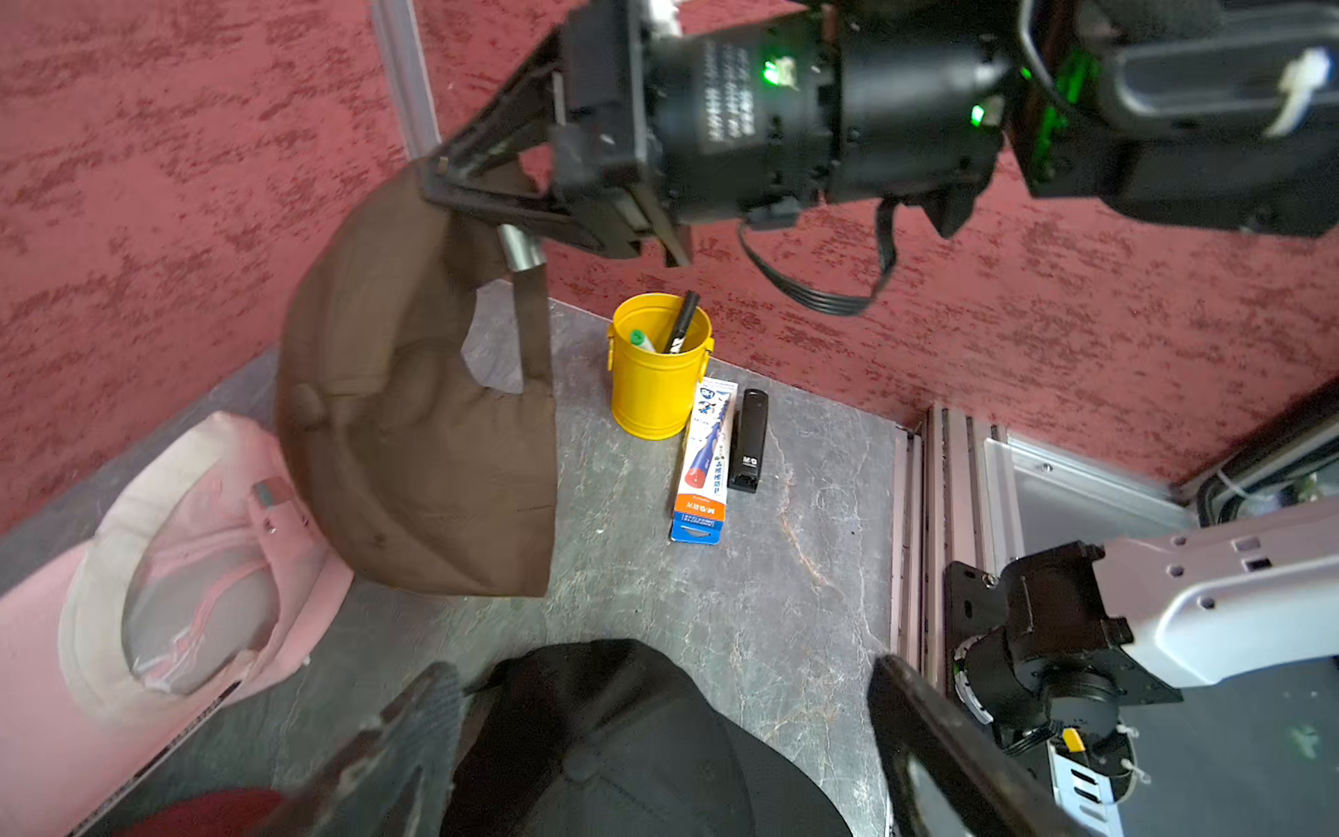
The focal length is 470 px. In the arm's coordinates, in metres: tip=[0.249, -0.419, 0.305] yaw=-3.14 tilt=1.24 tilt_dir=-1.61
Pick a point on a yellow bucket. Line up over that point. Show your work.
Yellow bucket: at (653, 379)
Spot straight below the gripper: (628, 802)
Offset right in the image ≈ 0.009 m
Offset up in the image ≈ 0.310 m
Image right, in the arm's axes = (cos(yaw), sin(yaw)) = (cos(-3.14), sin(-3.14)) = (-1.000, -0.002)
Image up, in the arm's axes = (-sin(yaw), cos(yaw)) = (0.002, -1.000)
Move = offset right × image right + offset up × image up = 0.009 × (-1.000, -0.002) + 0.310 × (0.002, -1.000) = (-0.008, -0.310) m
New position = tip + move = (0.249, -0.419) + (-0.008, -0.310) = (0.241, -0.729) m
Length of the move = √((-0.008)² + (-0.310)²) = 0.310 m
Lined up before moving (within 0.02 m)? 0.310 ≥ 0.02, so no
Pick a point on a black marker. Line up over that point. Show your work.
Black marker: at (690, 300)
Spot straight below the gripper: (628, 802)
Offset right in the image ≈ 0.044 m
Offset up in the image ≈ 0.376 m
Image right, in the arm's axes = (cos(yaw), sin(yaw)) = (cos(-3.14), sin(-3.14)) = (-1.000, -0.002)
Image up, in the arm's axes = (-sin(yaw), cos(yaw)) = (0.002, -1.000)
Move = offset right × image right + offset up × image up = 0.044 × (-1.000, -0.002) + 0.376 × (0.002, -1.000) = (-0.043, -0.376) m
New position = tip + move = (0.249, -0.419) + (-0.043, -0.376) = (0.206, -0.795) m
Length of the move = √((-0.043)² + (-0.376)²) = 0.378 m
Lined up before moving (within 0.02 m)? 0.378 ≥ 0.02, so no
